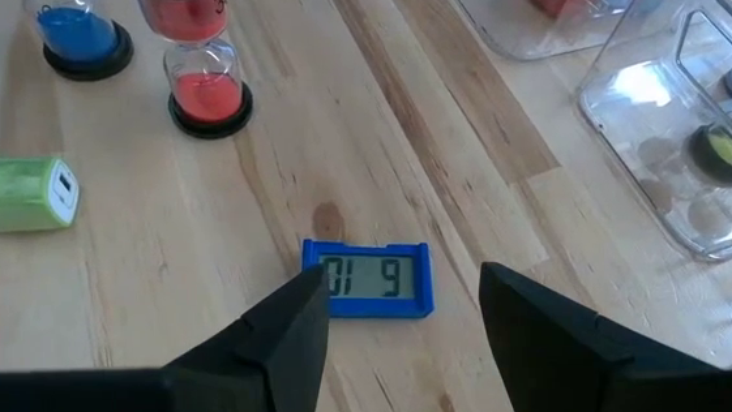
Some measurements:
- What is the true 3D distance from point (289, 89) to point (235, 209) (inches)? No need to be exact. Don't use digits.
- three inches
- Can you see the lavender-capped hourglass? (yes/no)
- no
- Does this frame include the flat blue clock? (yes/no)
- yes
